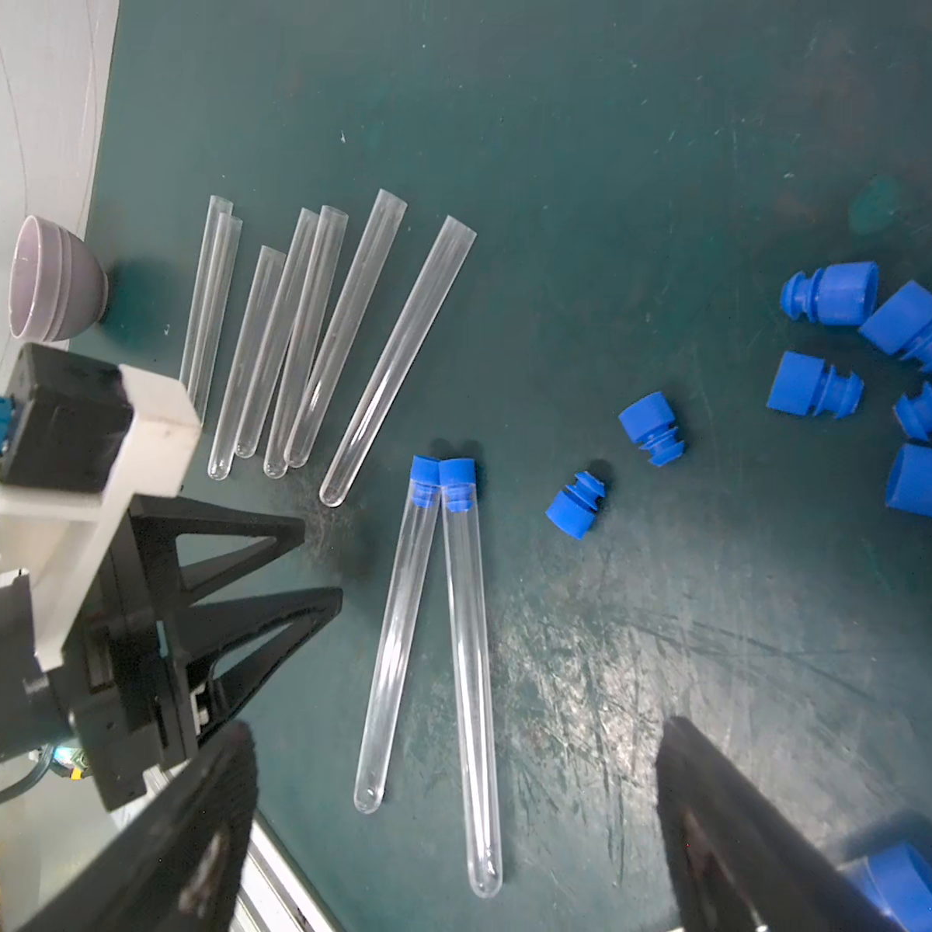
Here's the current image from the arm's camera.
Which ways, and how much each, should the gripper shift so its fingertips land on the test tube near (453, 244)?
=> 0.0 inches to the right; 2.4 inches up; 8.0 inches forward
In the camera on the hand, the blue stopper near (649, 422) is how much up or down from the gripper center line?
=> 0.7 inches up
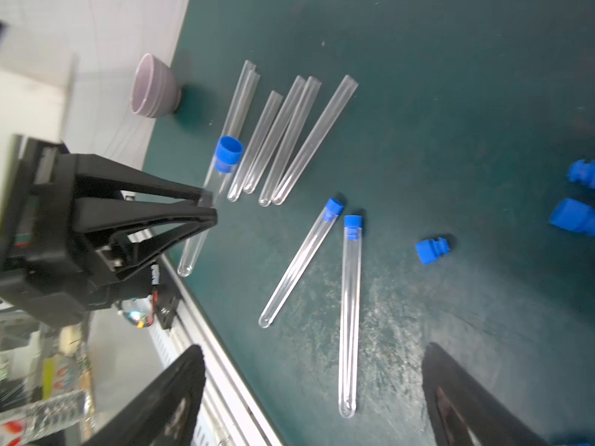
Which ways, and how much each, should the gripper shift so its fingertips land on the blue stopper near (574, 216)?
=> 5.9 inches to the right; 1.0 inches up; 2.6 inches forward
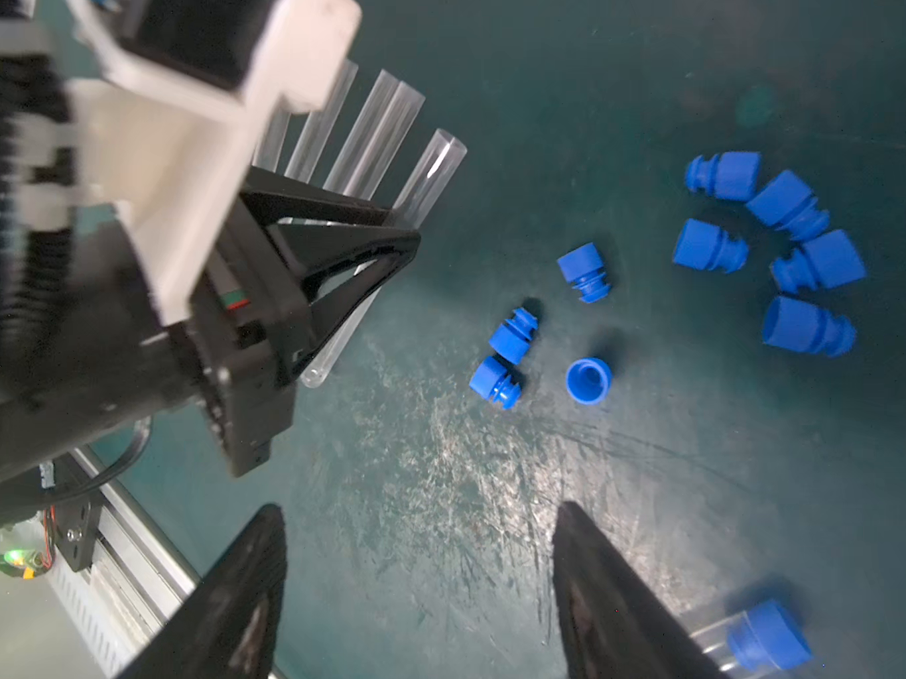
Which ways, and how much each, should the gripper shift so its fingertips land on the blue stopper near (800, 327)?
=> 4.9 inches to the right; 0.4 inches up; 2.4 inches forward
